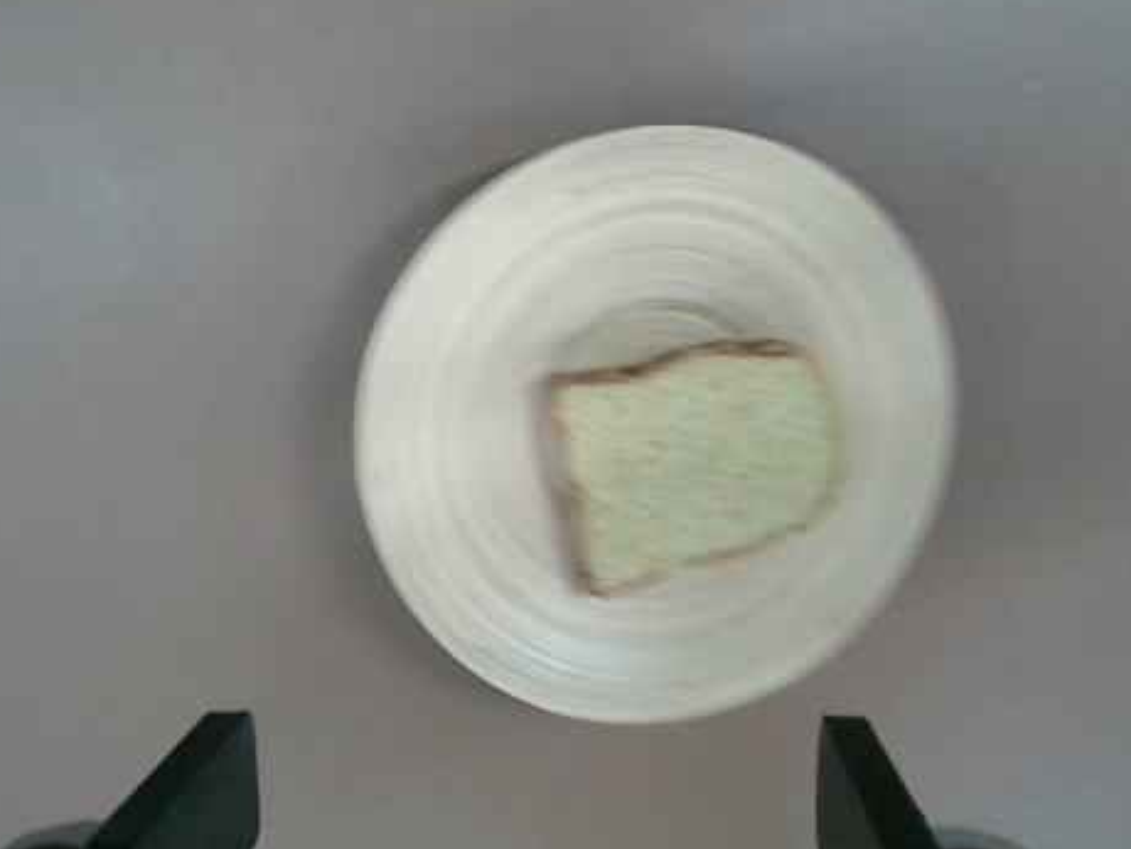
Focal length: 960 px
Query: Determine the physical width of the toast @ (694, 461). Use cm. Roughly is fine.
Result: 14
Query: Give me the width of the plate @ (470, 303), please. Use cm. Roughly is fine.
Result: 31
